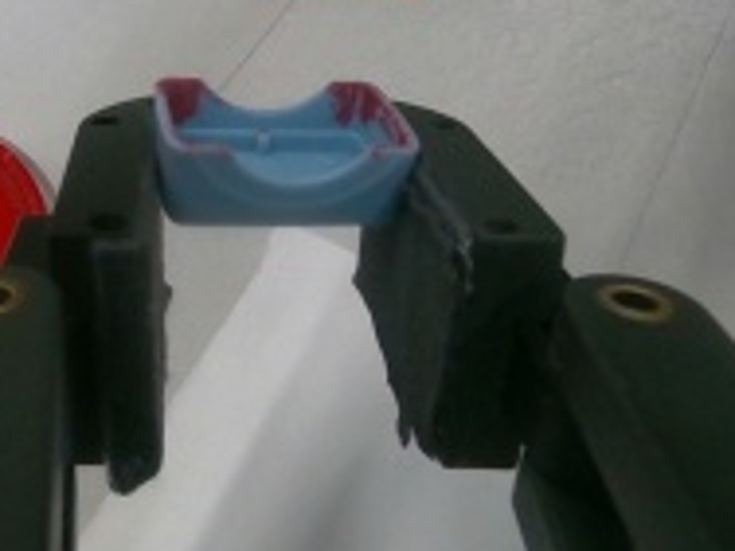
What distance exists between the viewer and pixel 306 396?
15.4cm

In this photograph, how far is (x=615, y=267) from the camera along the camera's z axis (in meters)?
0.175

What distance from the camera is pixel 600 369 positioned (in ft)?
0.240

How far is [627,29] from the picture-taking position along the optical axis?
21.2 cm

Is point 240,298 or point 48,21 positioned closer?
point 240,298

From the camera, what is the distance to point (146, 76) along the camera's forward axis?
0.631ft

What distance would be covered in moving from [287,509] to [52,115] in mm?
103

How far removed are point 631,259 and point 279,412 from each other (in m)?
0.076

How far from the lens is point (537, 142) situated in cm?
19.1

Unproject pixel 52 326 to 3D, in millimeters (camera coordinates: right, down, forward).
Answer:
(-27, 4, 70)

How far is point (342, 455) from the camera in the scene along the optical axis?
14.9 cm

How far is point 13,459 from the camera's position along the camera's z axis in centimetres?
5.5

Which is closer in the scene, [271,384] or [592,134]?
[271,384]

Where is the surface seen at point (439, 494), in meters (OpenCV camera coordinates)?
(0.011, 0.036, 0.147)

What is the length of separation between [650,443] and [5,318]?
0.169ft

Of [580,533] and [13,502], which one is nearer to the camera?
[13,502]
